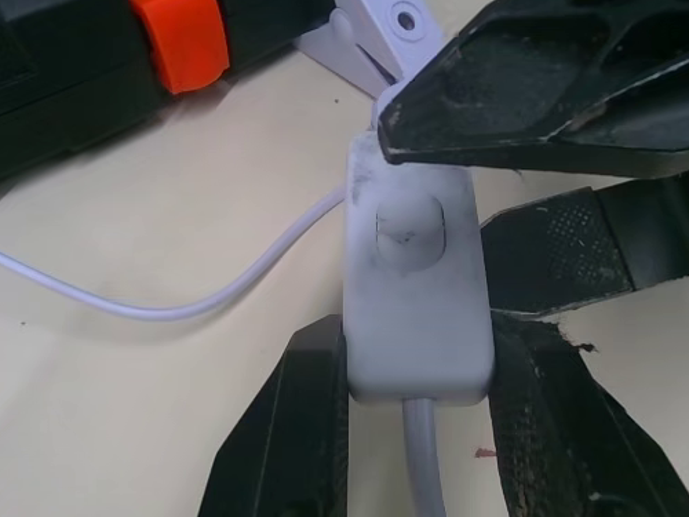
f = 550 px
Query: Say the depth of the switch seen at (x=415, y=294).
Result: The camera is 8.7 cm from the switch seen at (x=415, y=294).
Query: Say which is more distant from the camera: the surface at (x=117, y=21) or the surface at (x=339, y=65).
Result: That would be the surface at (x=339, y=65).
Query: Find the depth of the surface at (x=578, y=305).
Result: Roughly 12.8 cm from the viewpoint.
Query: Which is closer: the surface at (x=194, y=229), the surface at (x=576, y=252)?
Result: The surface at (x=576, y=252) is nearer the lens.
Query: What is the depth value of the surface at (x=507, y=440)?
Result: The surface at (x=507, y=440) sits about 7.8 cm away.
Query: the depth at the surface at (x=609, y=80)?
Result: It's roughly 6.2 cm from the lens.
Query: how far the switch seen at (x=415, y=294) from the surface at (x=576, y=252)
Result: That's roughly 6.3 cm.
